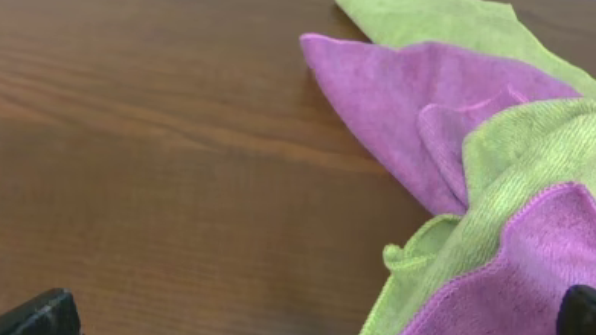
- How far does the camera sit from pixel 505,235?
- It's about 8.1 in away.
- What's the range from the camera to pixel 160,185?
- Approximately 12.0 in.
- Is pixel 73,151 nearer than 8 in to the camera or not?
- no
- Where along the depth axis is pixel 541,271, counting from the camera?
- It's roughly 8.0 in from the lens.
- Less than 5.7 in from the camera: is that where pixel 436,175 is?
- no
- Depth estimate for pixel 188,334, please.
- Pixel 188,334 sits about 9.5 in away.
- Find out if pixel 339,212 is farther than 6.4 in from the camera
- yes
